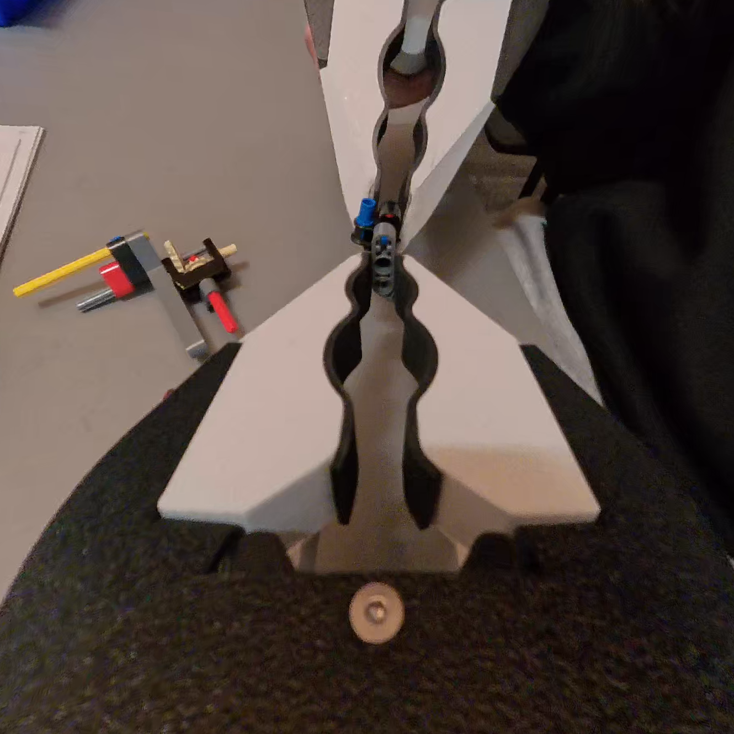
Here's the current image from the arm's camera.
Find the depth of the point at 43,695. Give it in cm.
approximately 5.1 cm
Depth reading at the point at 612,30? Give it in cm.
approximately 23.7 cm
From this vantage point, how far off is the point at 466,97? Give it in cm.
approximately 14.6 cm
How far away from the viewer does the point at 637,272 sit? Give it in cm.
approximately 24.7 cm
